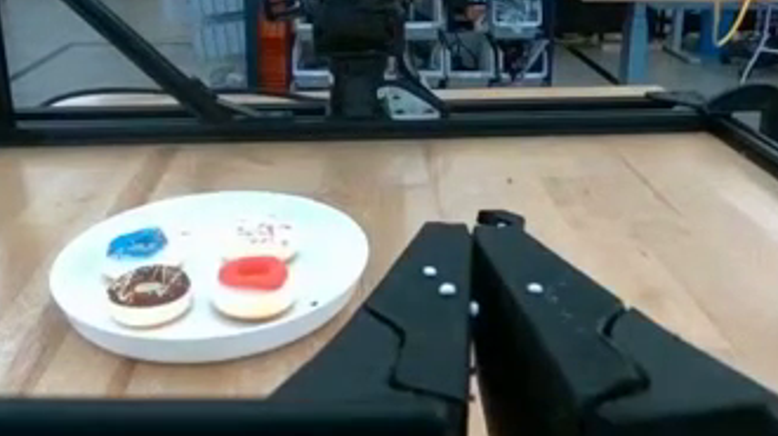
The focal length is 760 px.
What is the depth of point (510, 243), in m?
0.094
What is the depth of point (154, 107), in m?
0.803
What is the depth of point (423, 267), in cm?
8.5
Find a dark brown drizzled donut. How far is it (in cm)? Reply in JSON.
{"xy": [156, 283], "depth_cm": 45.0}
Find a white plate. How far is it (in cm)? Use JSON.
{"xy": [196, 220], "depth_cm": 54.4}
